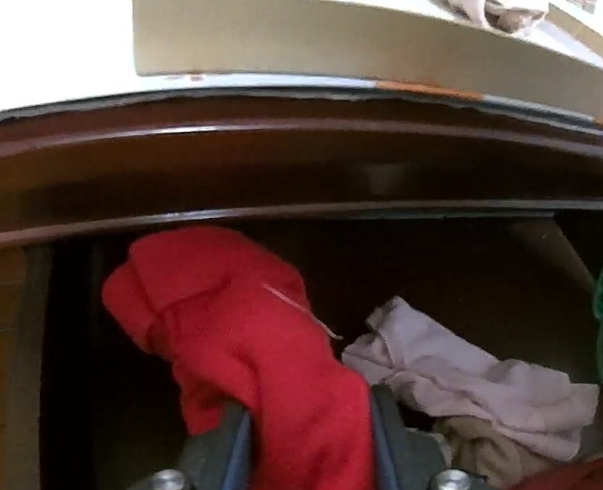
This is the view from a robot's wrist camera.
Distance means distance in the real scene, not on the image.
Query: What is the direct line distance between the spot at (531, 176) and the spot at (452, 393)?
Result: 5 inches
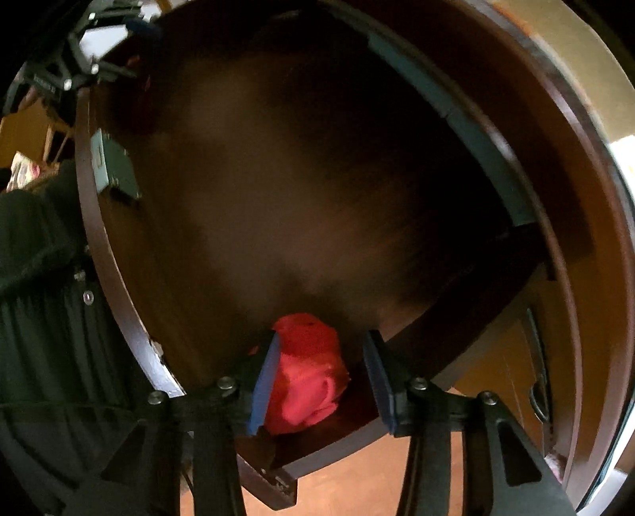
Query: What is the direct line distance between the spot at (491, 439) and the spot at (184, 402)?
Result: 4 inches
